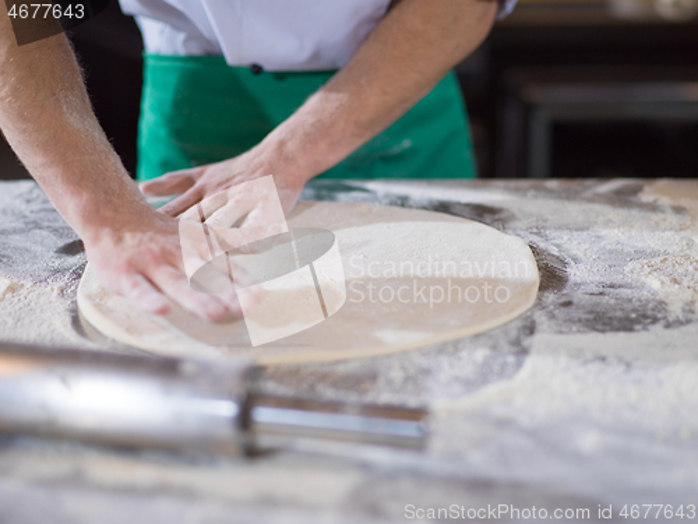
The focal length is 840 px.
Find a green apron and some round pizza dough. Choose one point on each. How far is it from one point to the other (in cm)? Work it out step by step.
Green apron: at (265, 99), depth ≈ 100.3 cm
Round pizza dough: at (380, 291), depth ≈ 70.7 cm
Gap in the image plane ≈ 25.1 cm
Depth gap = 100.3 − 70.7 = 29.6 cm
Total distance = √(gap in the image plane² + depth gap²) = √(25.1² + 29.6²) = 38.8 cm
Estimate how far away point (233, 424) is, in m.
0.537
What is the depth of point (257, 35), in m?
0.926
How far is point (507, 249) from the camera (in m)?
0.775
